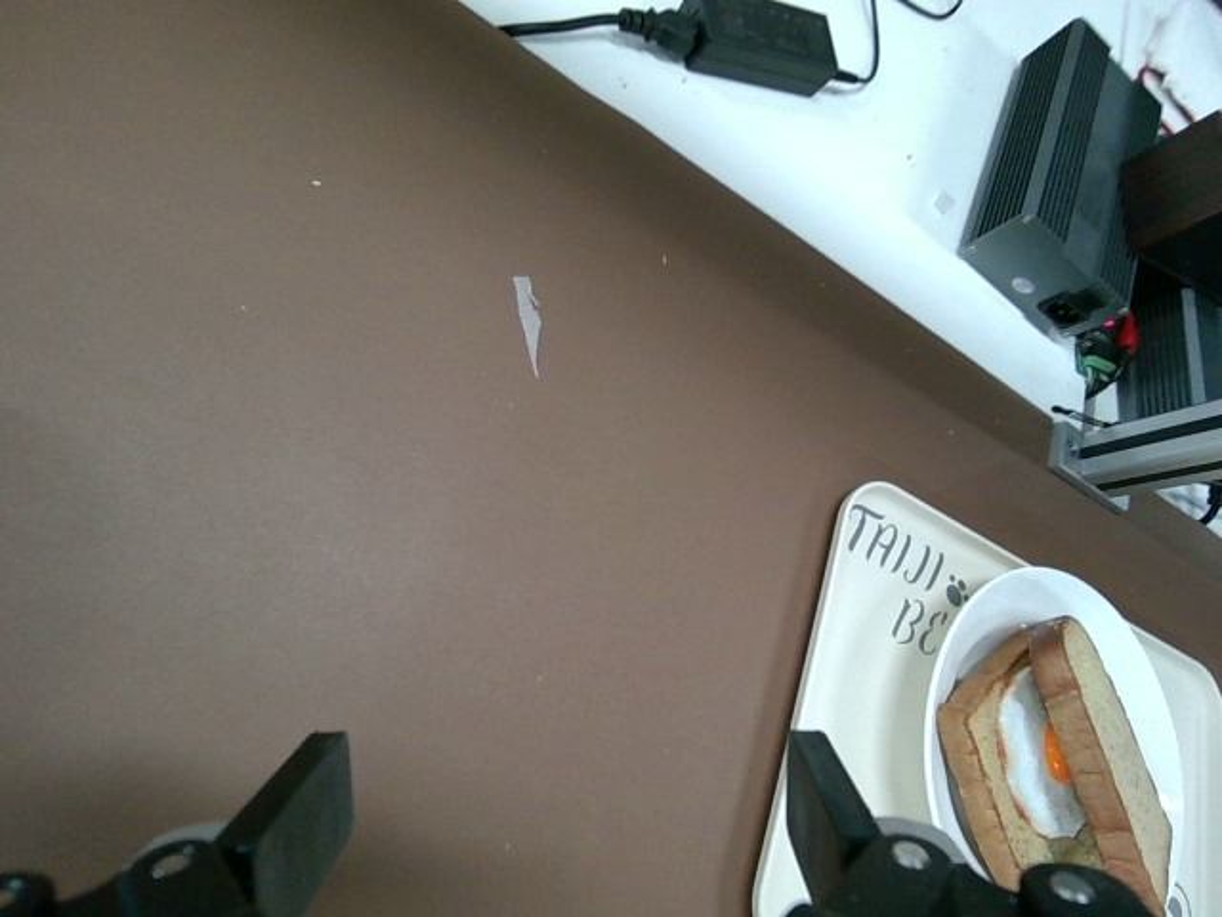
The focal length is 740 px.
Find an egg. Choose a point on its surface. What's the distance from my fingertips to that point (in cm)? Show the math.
Where the fingertips would meet: at (571, 746), depth ≈ 16.4 cm
Egg: at (1037, 772), depth ≈ 40.7 cm
Forward = object depth − fingertip depth = 40.7 − 16.4 = 24.3 cm
Right of the fingertips ≈ 24.3 cm
Down from the fingertips ≈ 10.7 cm
Total distance = √(forward² + right² + down²) = √(24.3² + 24.3² + 10.7²) = 36.0 cm
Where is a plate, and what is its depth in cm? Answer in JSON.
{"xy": [1024, 597], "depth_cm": 45.5}
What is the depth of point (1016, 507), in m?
0.512
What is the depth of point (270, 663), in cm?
29.2
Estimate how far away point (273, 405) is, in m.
0.314
